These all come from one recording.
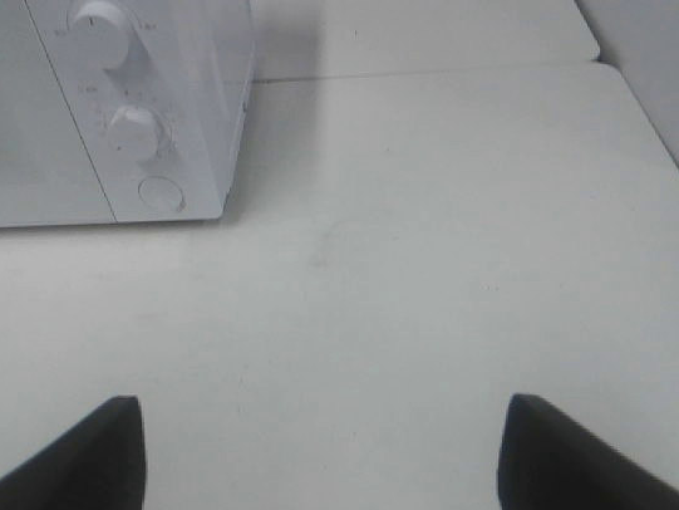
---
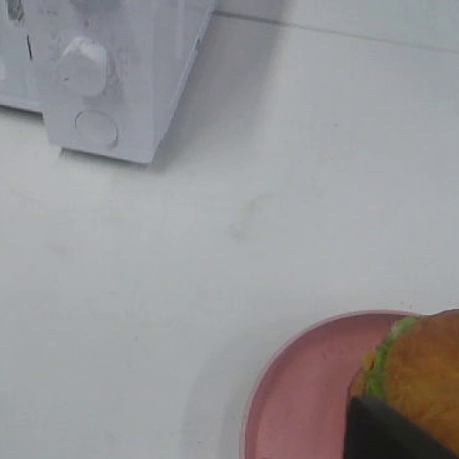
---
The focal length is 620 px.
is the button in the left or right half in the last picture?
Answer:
left
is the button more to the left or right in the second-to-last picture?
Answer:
left
